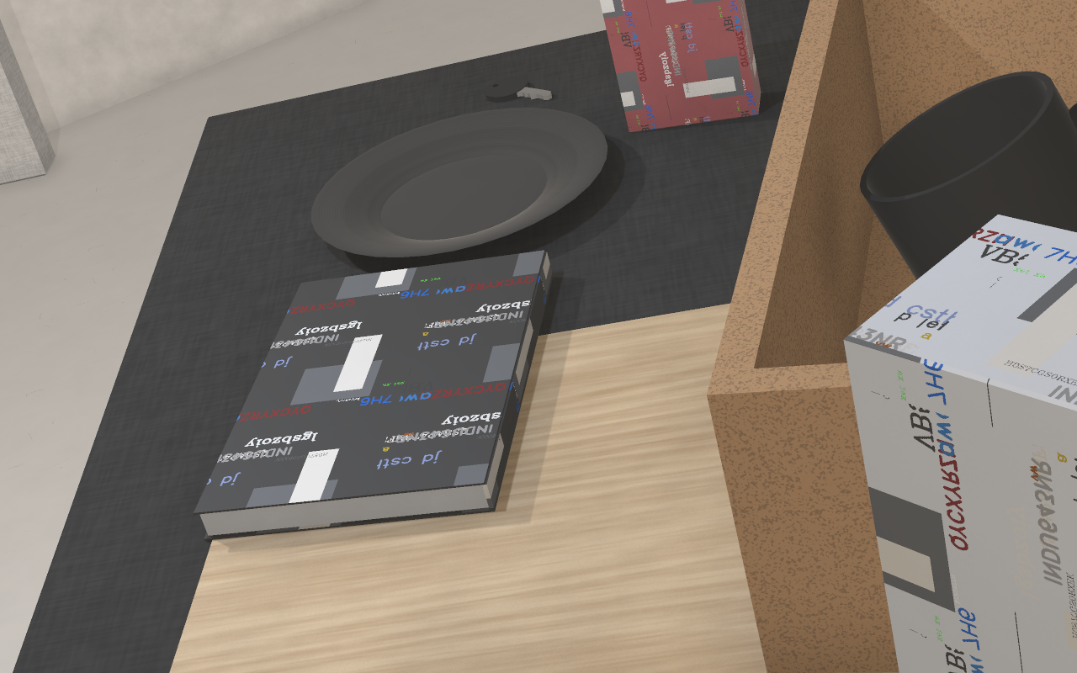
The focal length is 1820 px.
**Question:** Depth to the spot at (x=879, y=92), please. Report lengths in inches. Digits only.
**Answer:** 36.6

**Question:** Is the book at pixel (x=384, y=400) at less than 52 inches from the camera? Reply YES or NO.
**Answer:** YES.

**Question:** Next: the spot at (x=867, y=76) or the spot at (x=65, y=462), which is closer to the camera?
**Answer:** spot at (x=867, y=76)

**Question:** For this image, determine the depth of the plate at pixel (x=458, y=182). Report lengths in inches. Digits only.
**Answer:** 40.4

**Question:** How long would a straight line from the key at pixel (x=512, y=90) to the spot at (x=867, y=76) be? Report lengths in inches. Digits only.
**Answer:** 11.1

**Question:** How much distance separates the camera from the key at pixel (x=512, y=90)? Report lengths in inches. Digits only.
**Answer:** 44.1

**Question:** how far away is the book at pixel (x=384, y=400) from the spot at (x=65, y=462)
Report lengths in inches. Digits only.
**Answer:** 58.8

